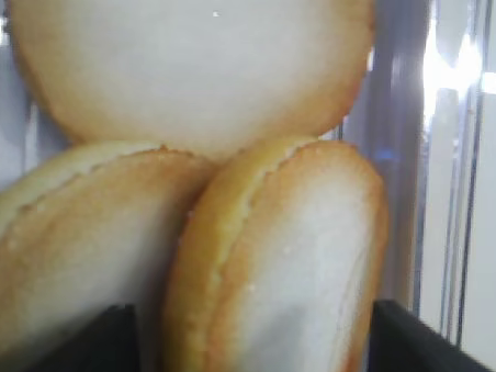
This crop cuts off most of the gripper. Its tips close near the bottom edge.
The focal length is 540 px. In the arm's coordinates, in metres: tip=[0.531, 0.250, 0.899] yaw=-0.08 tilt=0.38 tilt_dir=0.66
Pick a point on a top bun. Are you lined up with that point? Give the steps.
Top bun: at (207, 77)
Spot straight below the gripper: (253, 362)
Offset right in the image ≈ -0.002 m
Offset up in the image ≈ 0.067 m
Image right, in the arm's axes = (cos(yaw), sin(yaw)) = (cos(-0.08), sin(-0.08)) = (0.997, -0.080)
Image up, in the arm's axes = (-sin(yaw), cos(yaw)) = (0.080, 0.997)
Move = offset right * image right + offset up * image up = -0.002 * (0.997, -0.080) + 0.067 * (0.080, 0.997) = (0.003, 0.067) m
Goal = tip + move = (0.531, 0.250) + (0.003, 0.067) = (0.534, 0.317) m
Length of the move = sqrt(0.003^2 + 0.067^2) = 0.067 m
Lined up (within 0.02 m)? 0.067 >= 0.02, so no
